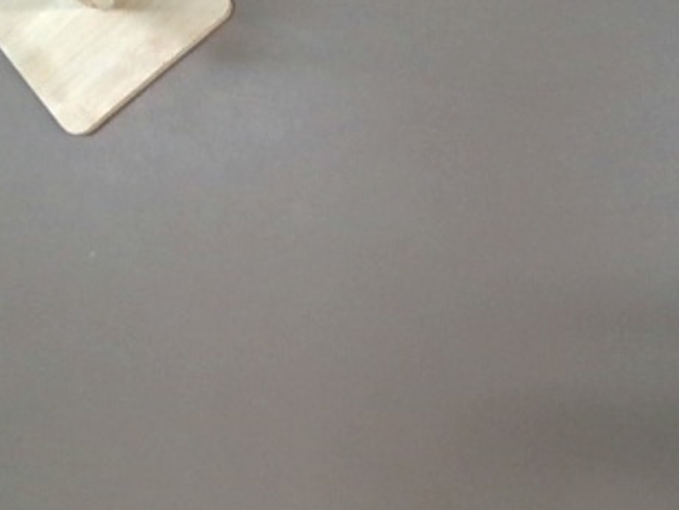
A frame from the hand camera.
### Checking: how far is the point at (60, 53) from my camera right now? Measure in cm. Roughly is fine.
66 cm

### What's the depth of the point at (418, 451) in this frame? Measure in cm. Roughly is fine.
66 cm

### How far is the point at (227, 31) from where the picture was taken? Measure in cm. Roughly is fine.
65 cm

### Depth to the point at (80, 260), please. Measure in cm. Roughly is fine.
67 cm

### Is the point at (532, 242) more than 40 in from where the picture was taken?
No

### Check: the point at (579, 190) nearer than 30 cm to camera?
No

